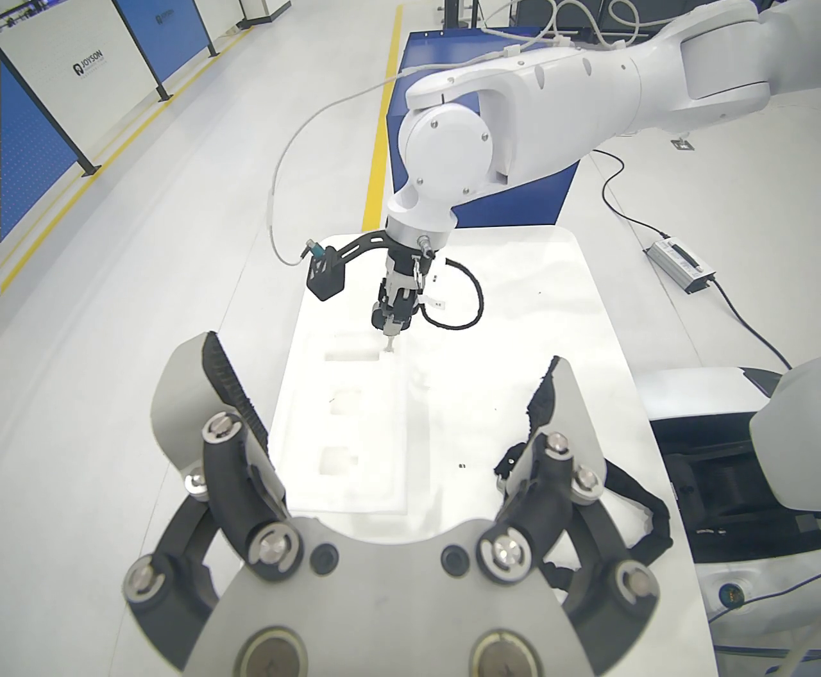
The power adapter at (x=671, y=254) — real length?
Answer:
about 28.3 centimeters
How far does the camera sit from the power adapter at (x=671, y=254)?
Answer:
about 130.1 centimeters
